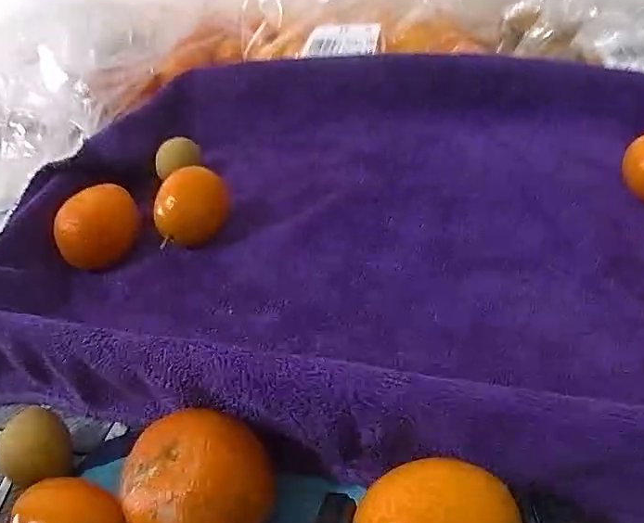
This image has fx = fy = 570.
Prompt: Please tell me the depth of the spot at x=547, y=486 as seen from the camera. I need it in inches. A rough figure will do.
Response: 4

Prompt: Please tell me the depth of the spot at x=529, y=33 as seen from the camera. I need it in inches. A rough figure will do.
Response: 12

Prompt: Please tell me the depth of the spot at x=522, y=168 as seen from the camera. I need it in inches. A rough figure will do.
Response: 9

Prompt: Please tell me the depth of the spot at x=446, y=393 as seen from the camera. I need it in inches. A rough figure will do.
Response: 5

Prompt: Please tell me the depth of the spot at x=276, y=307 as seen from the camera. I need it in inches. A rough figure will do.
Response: 8

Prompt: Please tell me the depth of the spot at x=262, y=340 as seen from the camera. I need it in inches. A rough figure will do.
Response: 7

